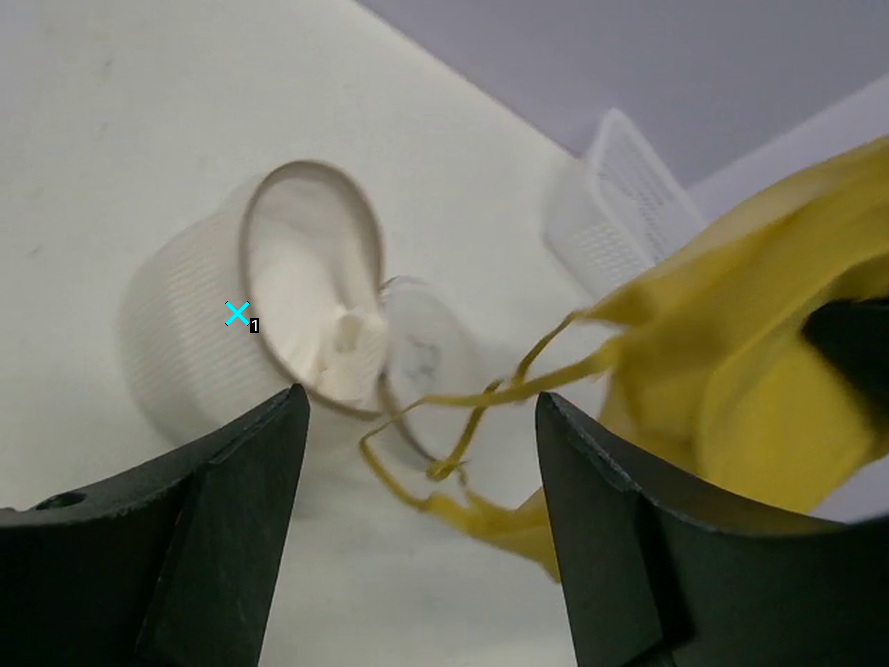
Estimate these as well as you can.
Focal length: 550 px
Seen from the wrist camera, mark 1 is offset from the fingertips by 8.2 cm to the left.
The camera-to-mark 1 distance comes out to 23.0 cm.
